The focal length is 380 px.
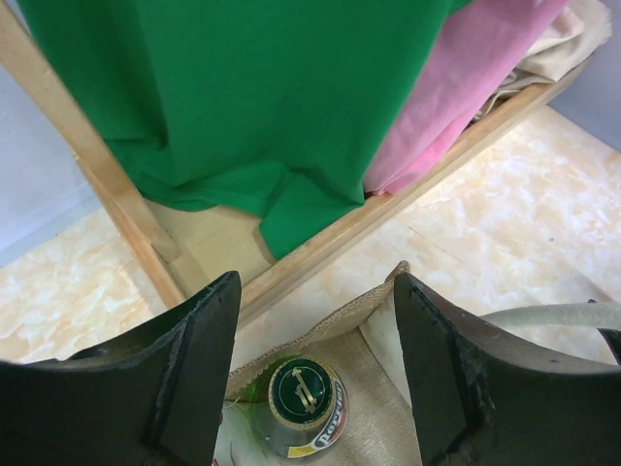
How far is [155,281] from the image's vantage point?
12.23 inches

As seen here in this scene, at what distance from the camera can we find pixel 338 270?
376 millimetres

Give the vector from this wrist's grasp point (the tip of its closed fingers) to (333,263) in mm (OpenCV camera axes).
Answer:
(17, 11, 230)

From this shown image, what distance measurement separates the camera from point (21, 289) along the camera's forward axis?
35.6 centimetres

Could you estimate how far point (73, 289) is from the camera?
358 millimetres

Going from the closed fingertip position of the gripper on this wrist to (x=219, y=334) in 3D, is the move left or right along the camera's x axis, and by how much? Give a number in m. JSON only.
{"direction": "left", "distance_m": 0.031}

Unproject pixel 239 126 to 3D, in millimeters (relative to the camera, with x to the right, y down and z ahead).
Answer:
(-61, -86, 305)

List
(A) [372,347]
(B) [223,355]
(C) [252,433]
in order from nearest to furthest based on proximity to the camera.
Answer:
(B) [223,355], (C) [252,433], (A) [372,347]

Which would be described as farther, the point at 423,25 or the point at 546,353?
the point at 423,25

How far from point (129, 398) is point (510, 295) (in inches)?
14.99

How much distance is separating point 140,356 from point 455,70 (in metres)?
0.265

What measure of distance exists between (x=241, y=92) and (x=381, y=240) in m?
0.205

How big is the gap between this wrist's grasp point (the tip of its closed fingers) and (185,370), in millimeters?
69

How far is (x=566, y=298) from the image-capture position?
1.215 ft

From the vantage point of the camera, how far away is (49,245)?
379 mm

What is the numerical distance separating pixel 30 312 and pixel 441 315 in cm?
39.1

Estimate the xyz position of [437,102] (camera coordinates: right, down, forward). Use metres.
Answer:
(0.087, -0.094, 0.270)

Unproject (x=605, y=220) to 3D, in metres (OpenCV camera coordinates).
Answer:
(0.320, -0.014, 0.412)

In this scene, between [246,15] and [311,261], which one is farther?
[311,261]

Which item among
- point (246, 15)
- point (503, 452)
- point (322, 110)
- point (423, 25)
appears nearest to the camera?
point (503, 452)

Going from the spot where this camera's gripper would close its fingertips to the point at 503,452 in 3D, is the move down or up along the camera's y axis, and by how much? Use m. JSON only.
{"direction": "down", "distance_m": 0.020}

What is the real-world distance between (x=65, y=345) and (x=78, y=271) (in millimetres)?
71

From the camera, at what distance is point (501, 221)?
0.407m

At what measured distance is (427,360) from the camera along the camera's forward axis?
0.104 metres

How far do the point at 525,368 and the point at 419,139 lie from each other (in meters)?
0.253

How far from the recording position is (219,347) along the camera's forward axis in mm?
119

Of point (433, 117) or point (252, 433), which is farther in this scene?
point (433, 117)
